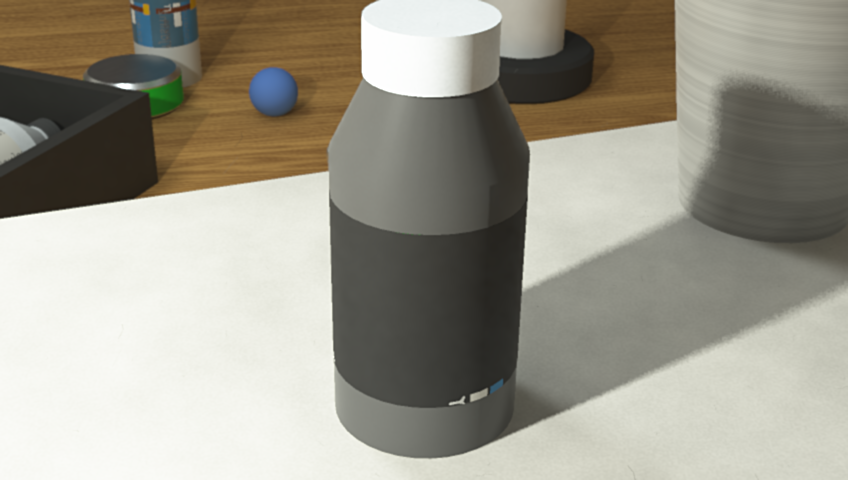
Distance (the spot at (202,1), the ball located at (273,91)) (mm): 371
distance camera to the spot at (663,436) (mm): 291
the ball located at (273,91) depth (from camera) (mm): 1014
